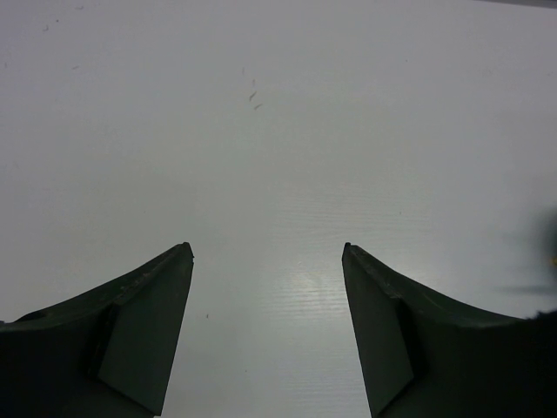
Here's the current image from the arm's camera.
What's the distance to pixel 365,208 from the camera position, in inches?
16.2
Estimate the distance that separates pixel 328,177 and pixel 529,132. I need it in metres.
0.313
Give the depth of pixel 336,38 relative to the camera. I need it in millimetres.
489
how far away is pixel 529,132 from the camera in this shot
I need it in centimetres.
48.3
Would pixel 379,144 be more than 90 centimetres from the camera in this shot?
nope
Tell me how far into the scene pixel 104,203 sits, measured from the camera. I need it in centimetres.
37.2
